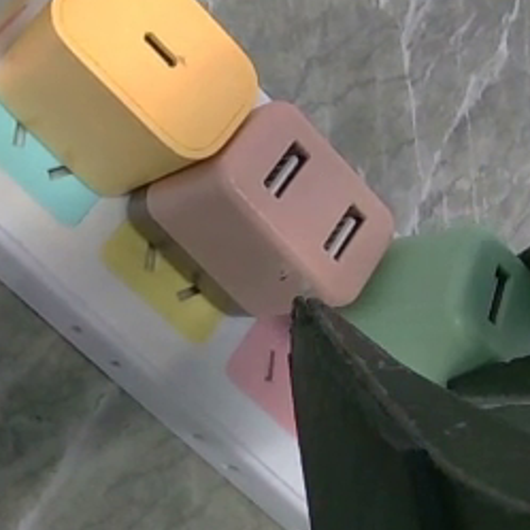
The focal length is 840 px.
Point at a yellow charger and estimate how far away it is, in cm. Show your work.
Location: (124, 77)
Opposite edges: (51, 3), (205, 157)
Size in the image = sqrt((205 - 51)^2 + (157 - 3)^2) = 218 px
True size: about 4.0 cm
Distance from the camera = focal length * true size / size in the image = 840 * 4.0 / 218 = 15.4 cm
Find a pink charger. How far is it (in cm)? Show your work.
Location: (271, 222)
Opposite edges: (210, 160), (344, 305)
Size in the image = sqrt((344 - 210)^2 + (305 - 160)^2) = 197 px
True size: about 4.0 cm
Distance from the camera = focal length * true size / size in the image = 840 * 4.0 / 197 = 17.1 cm
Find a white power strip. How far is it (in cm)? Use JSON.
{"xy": [209, 371], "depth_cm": 19.9}
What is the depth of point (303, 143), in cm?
16.6
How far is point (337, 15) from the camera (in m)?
0.275
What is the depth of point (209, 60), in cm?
16.2
